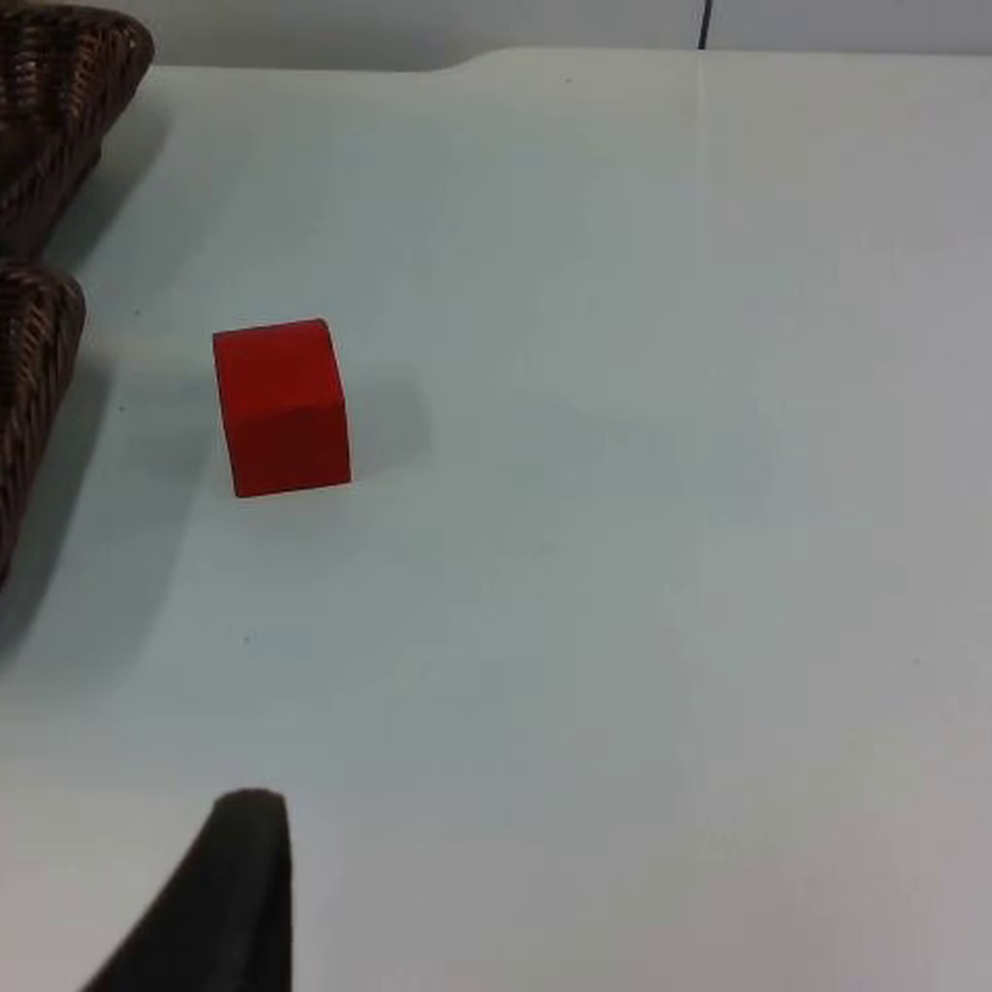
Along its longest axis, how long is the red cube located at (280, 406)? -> 67 millimeters
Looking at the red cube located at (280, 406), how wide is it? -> 46 millimeters
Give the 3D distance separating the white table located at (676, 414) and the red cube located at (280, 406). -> 174 millimeters
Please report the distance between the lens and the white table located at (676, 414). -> 533 millimeters
